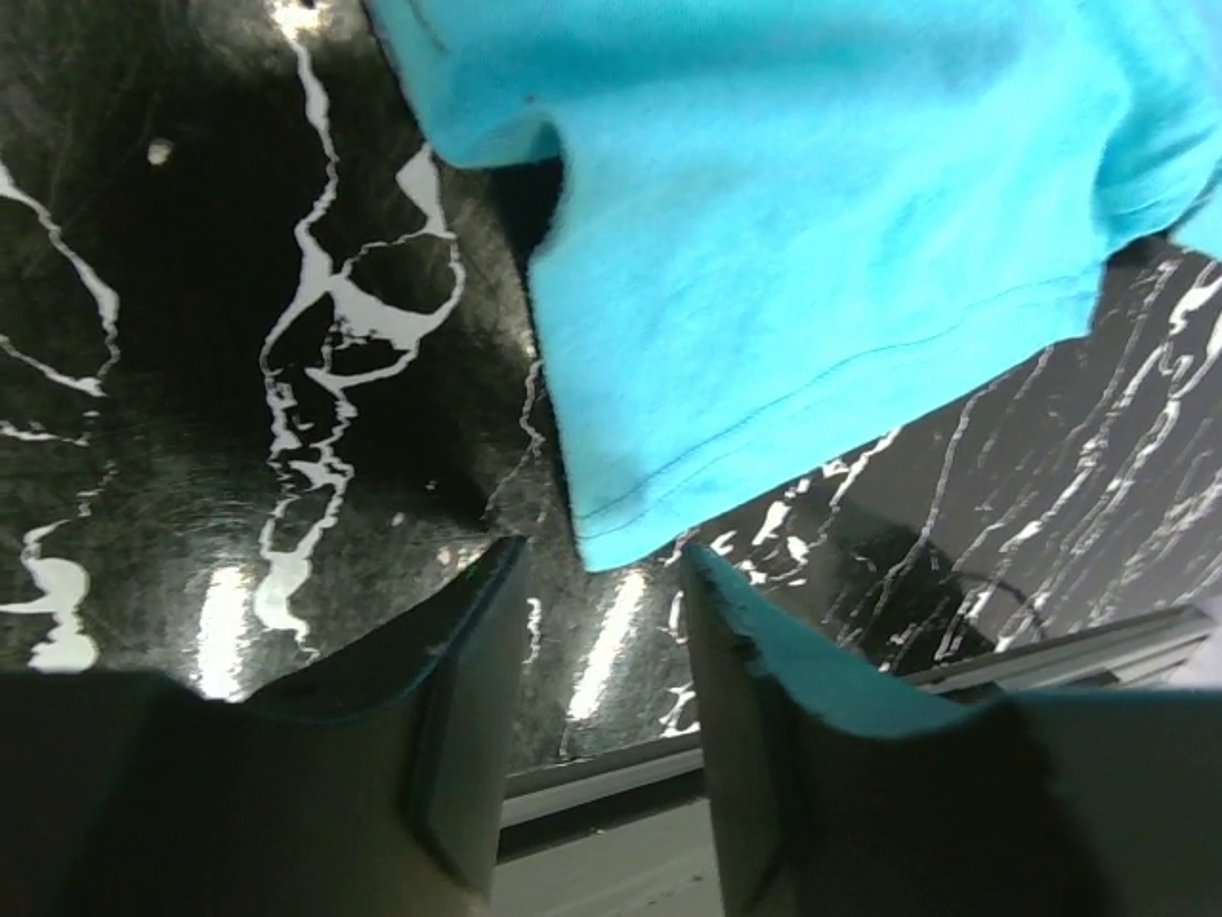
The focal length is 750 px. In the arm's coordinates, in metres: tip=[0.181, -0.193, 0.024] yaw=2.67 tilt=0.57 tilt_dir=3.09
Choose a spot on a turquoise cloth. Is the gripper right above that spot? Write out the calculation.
Turquoise cloth: at (837, 209)
Going straight down, the gripper lands at: (570, 520)
Error right in the image ≈ 0.054 m
Error up in the image ≈ 0.061 m
Image right, in the arm's axes = (cos(yaw), sin(yaw)) = (cos(2.67), sin(2.67)) = (-0.891, 0.454)
Image up, in the arm's axes = (-sin(yaw), cos(yaw)) = (-0.454, -0.891)
Move = error right × image right + error up × image up = 0.054 × (-0.891, 0.454) + 0.061 × (-0.454, -0.891) = (-0.076, -0.030) m
New position = tip + move = (0.181, -0.193) + (-0.076, -0.030) = (0.105, -0.223) m
Length of the move = √((-0.076)² + (-0.030)²) = 0.082 m
Lined up (within 0.02 m)? 0.082 ≥ 0.02, so no
